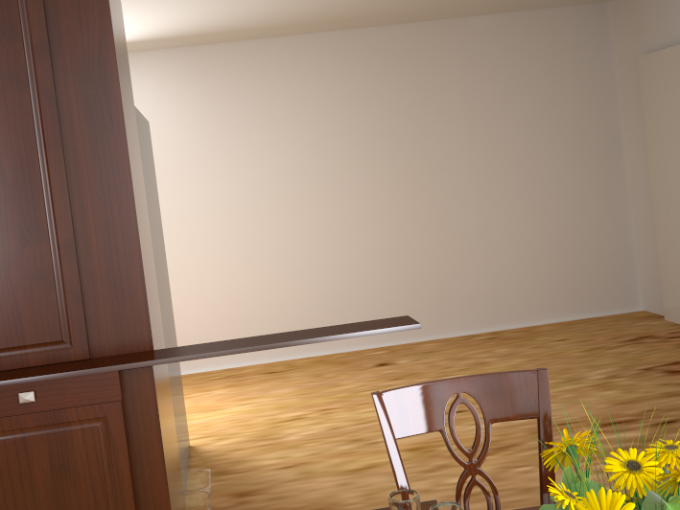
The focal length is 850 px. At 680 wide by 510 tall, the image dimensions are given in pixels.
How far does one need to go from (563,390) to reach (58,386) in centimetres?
304

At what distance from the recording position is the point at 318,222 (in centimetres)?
651

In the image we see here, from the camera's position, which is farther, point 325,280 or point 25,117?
point 325,280

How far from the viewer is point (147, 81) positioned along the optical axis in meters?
6.22

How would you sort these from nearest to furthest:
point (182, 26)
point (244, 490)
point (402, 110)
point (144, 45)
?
point (244, 490) < point (182, 26) < point (144, 45) < point (402, 110)

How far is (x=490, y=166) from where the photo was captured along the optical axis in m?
6.67

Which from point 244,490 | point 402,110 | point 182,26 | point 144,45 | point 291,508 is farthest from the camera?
point 402,110

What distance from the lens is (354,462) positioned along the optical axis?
4.07m

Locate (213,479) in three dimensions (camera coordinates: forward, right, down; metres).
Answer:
(4.03, -0.60, 1.06)

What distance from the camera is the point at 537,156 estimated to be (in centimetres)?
673

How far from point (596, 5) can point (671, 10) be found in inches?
35.3

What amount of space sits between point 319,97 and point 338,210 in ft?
2.88

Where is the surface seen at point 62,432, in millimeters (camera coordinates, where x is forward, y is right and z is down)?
(2851, -940, 603)

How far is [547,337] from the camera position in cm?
630

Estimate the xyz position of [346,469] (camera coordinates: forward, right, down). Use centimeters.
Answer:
(399, 3, 99)

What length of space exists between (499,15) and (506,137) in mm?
946

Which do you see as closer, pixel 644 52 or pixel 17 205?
pixel 17 205

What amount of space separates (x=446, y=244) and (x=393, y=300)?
598mm

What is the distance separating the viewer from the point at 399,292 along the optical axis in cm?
664

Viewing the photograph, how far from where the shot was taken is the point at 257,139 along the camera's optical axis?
6382mm

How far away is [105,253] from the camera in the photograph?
3012 mm

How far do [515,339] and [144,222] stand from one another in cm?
374

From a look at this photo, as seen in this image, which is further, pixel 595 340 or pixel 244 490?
pixel 595 340
